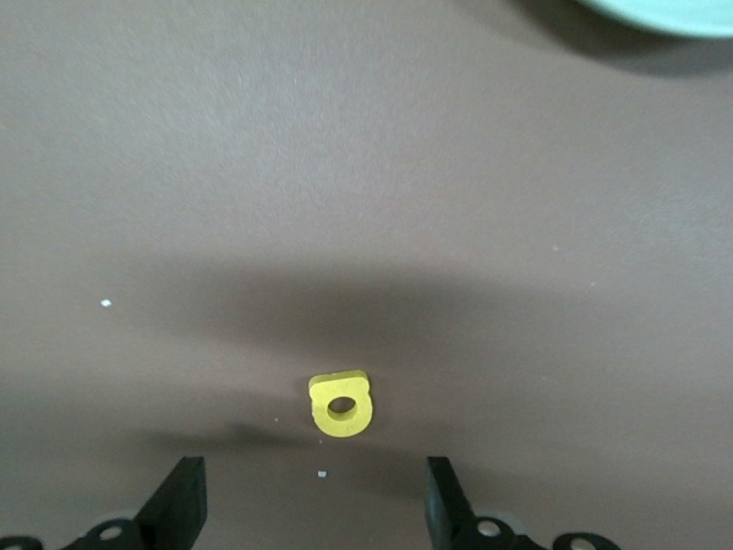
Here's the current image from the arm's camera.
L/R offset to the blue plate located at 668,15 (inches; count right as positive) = +4.5
